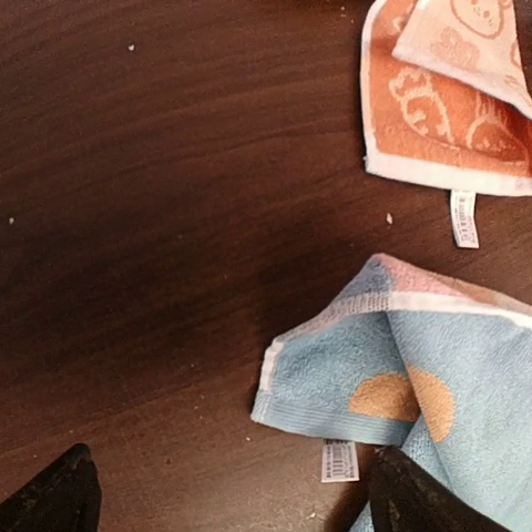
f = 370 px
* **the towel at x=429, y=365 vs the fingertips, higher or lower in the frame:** higher
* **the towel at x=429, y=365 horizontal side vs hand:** right
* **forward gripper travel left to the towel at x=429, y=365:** 38 mm
